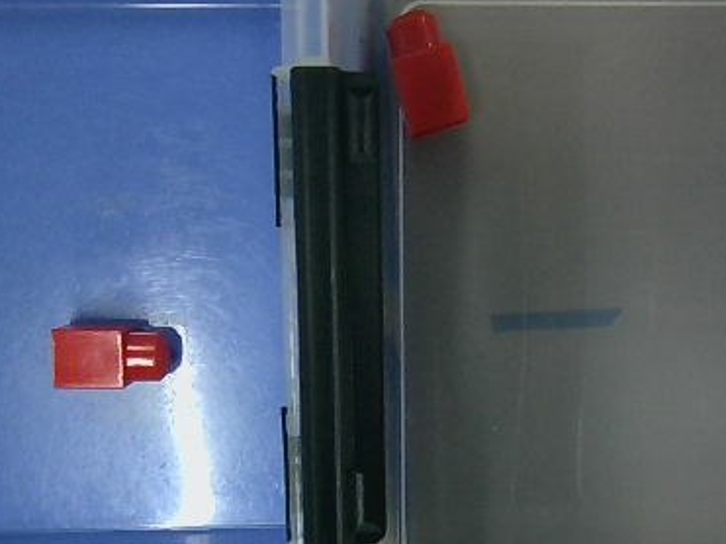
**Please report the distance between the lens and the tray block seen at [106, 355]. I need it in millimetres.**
478 mm

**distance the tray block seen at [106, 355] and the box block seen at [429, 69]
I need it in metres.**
0.22 m

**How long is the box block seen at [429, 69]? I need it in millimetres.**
61 mm

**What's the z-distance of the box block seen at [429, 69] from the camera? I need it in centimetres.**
45 cm

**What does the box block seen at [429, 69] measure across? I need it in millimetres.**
33 mm

